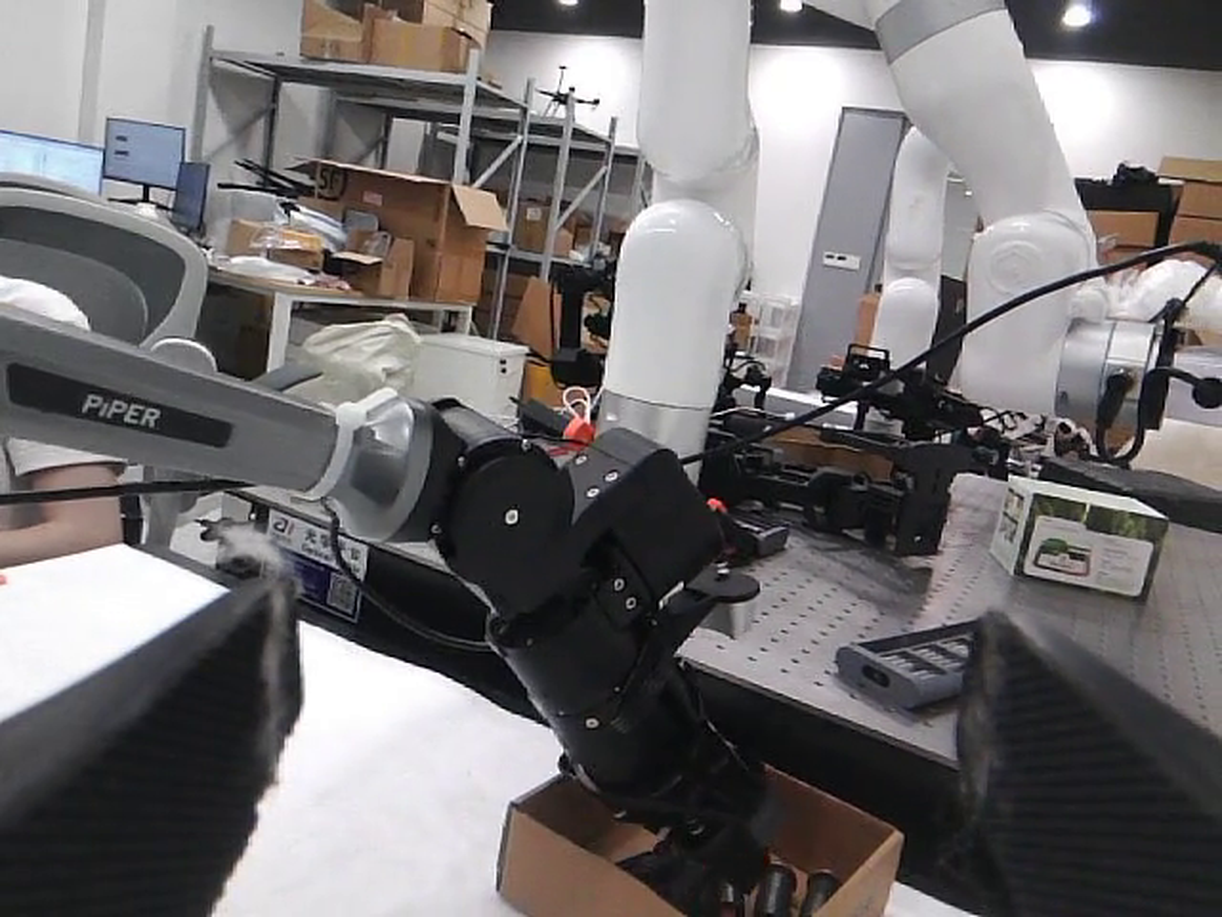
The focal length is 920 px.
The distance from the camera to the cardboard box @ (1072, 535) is 1019 mm.
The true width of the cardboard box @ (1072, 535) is 103 mm.
